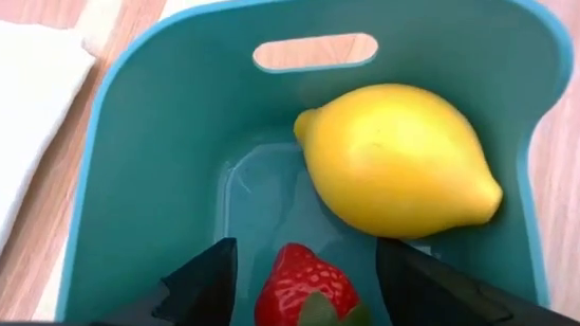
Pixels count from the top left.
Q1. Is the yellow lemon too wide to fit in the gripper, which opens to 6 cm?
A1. No.

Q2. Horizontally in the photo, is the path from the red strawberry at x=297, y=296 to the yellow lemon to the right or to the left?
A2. Right.

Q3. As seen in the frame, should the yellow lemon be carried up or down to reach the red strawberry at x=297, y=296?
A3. Down.

